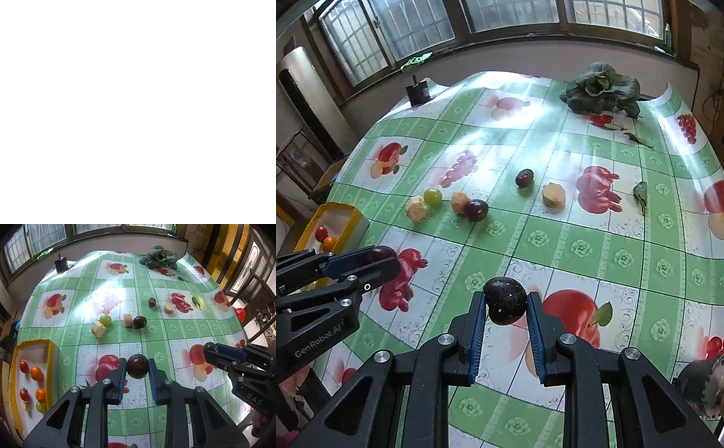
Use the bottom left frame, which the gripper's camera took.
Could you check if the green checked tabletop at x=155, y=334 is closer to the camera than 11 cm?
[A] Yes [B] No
[B] No
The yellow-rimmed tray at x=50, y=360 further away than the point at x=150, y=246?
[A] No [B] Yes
[A] No
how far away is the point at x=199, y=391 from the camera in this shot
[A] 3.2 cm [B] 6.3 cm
[B] 6.3 cm
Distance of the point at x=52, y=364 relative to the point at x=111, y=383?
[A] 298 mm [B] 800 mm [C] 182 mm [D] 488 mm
[C] 182 mm
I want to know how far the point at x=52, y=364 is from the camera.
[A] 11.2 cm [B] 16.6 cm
[B] 16.6 cm
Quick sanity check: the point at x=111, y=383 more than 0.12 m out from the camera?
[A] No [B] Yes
[A] No
